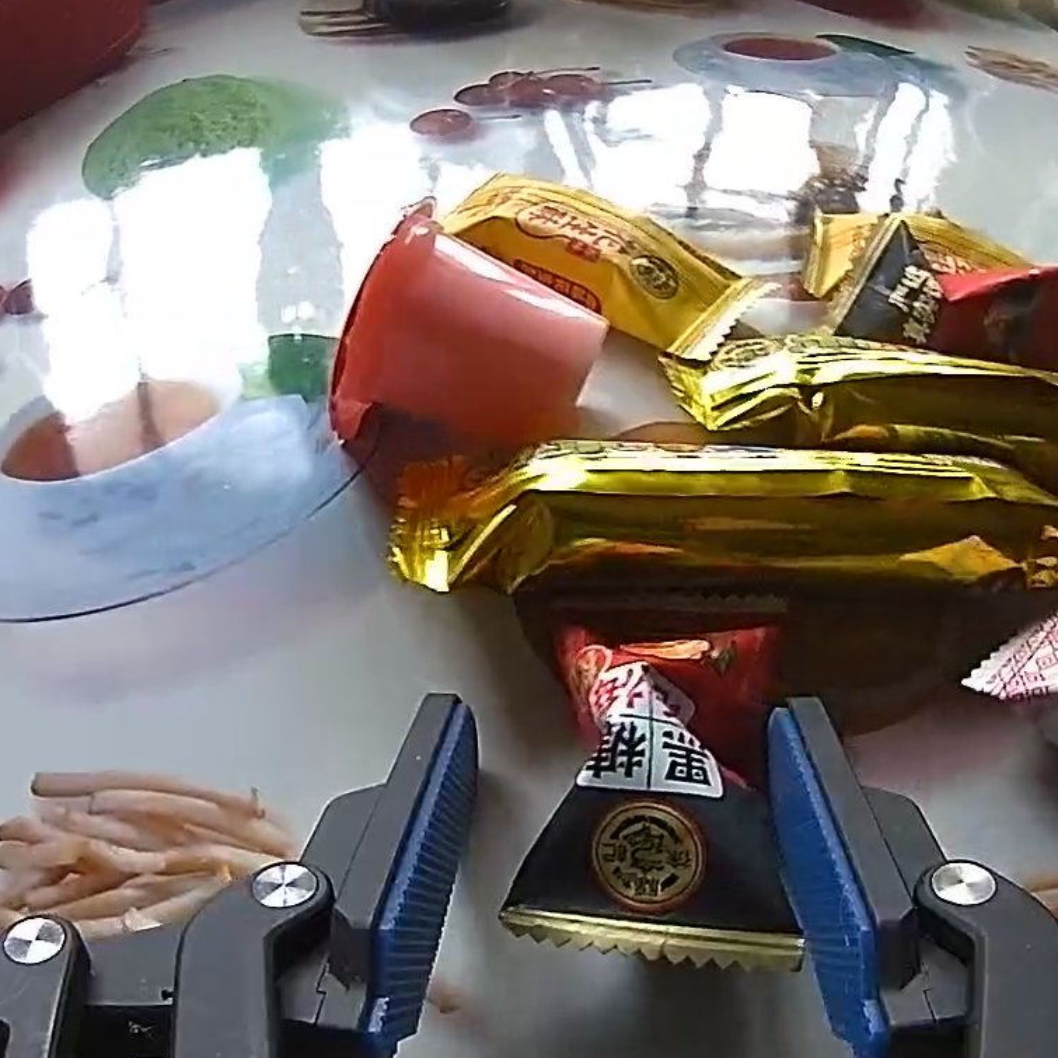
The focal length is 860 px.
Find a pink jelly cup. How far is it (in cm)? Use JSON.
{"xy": [460, 342], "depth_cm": 14.3}
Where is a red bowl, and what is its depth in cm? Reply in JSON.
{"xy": [0, 25], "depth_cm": 22.0}
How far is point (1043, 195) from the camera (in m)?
0.26
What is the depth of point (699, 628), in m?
0.13
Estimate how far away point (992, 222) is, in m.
0.24
